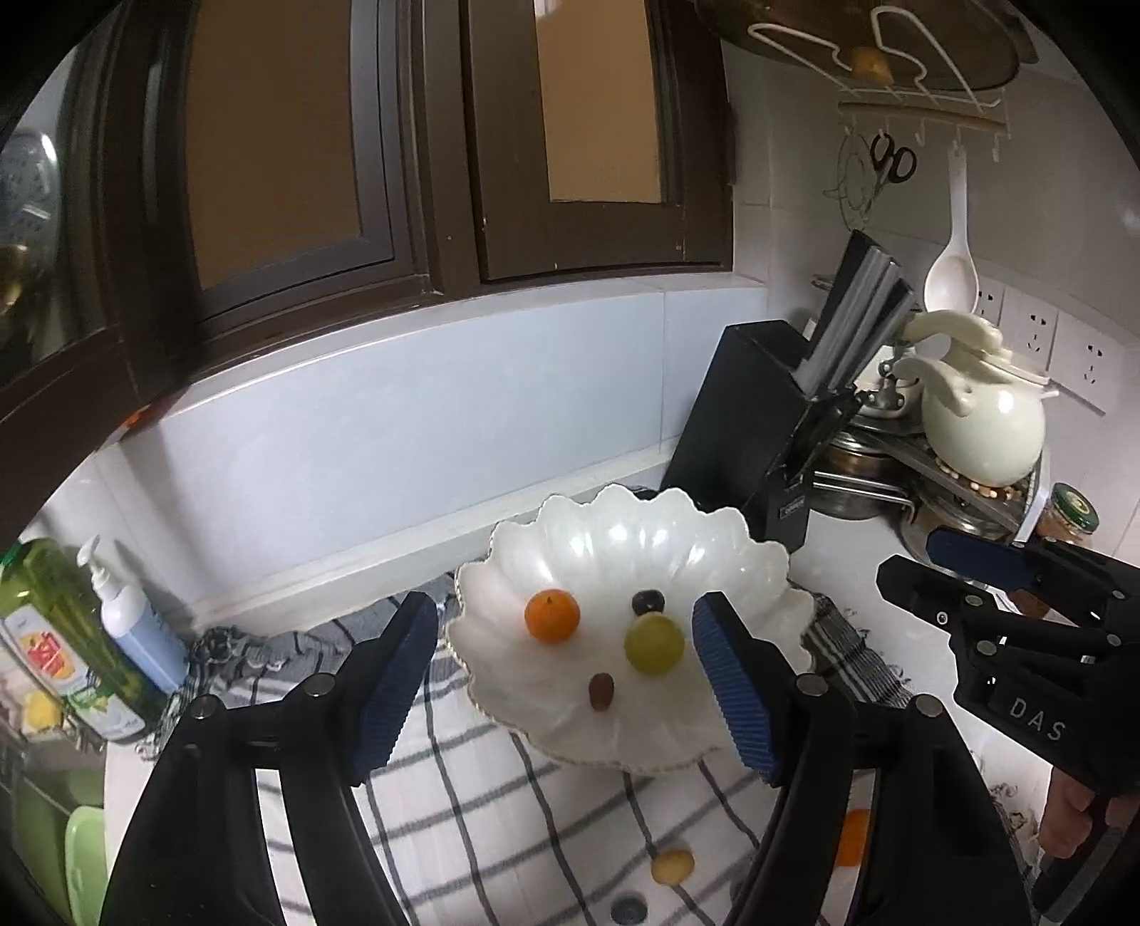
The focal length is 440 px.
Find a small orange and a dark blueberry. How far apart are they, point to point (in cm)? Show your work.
Small orange: pixel (551, 615), depth ≈ 34.1 cm
Dark blueberry: pixel (647, 602), depth ≈ 35.8 cm
Difference across the image ≈ 8.0 cm
Depth difference = 35.8 - 34.1 = 1.7 cm
Total distance = √(difference across the image² + depth difference²) = √(8.0² + 1.7²) = 8.2 cm
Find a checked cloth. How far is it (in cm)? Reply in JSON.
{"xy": [499, 805], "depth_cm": 24.0}
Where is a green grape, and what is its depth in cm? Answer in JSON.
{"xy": [653, 644], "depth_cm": 30.4}
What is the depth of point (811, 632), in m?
0.34
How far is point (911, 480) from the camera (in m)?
0.38
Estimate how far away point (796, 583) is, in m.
0.39
